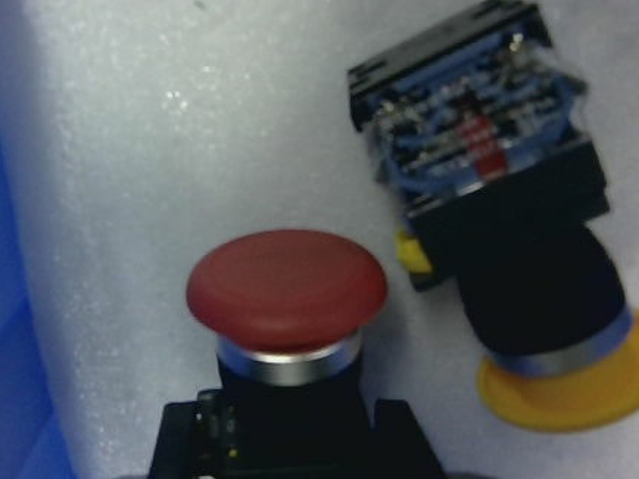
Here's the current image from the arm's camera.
Prompt: open gripper how much for the red button in centimetres? Answer in JSON.
Response: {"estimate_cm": 4.3}

Prompt: Let me know the depth of the red button. (Unit: centimetres) Answer in JSON.
Response: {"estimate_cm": 14.2}

Prompt: Now find how far the foam near (x=175, y=0) is from the red button near (x=277, y=291). (Unit: centimetres) Answer in JSON.
Response: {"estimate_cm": 7.2}

